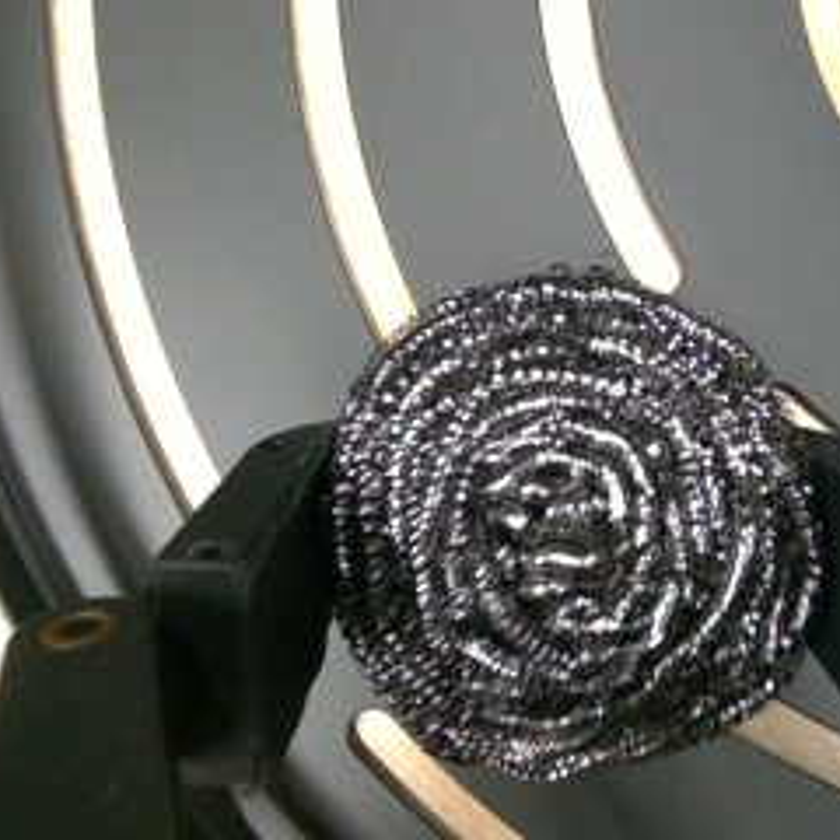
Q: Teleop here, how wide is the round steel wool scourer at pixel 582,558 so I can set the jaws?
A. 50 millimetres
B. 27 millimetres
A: A. 50 millimetres
